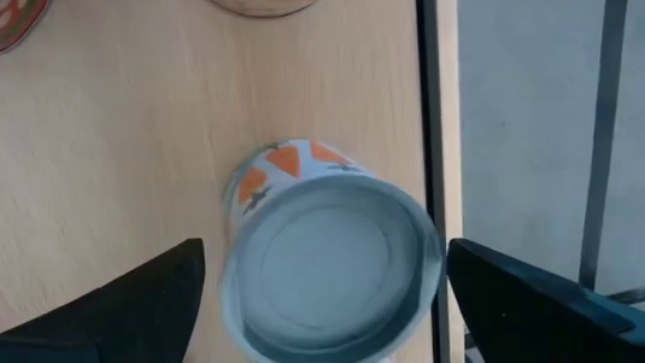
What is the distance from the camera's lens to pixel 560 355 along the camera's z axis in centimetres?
7.3

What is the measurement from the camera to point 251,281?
0.117m

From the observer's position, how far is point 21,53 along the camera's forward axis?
13.0cm

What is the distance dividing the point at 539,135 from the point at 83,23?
1373 mm

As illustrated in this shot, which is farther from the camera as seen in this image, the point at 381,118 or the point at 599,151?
the point at 599,151

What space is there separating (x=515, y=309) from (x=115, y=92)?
0.144 m

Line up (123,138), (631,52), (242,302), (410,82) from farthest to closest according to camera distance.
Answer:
(631,52)
(410,82)
(123,138)
(242,302)

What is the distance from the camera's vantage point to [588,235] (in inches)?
57.28

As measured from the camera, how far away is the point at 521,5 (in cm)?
113.8

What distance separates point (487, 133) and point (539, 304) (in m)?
1.242

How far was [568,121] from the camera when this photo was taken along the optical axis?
1.284 m

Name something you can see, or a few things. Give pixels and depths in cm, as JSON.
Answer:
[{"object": "round tin can", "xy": [328, 268], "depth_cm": 12.3}]

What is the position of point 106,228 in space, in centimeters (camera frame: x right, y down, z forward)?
(-8.9, 1.9, 15.4)

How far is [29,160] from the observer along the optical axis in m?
0.140

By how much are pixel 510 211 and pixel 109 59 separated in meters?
1.384

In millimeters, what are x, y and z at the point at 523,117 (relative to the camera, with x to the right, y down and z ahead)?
(612, -195, 1240)

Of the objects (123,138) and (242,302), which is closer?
(242,302)

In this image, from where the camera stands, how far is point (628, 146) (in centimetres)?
138.5
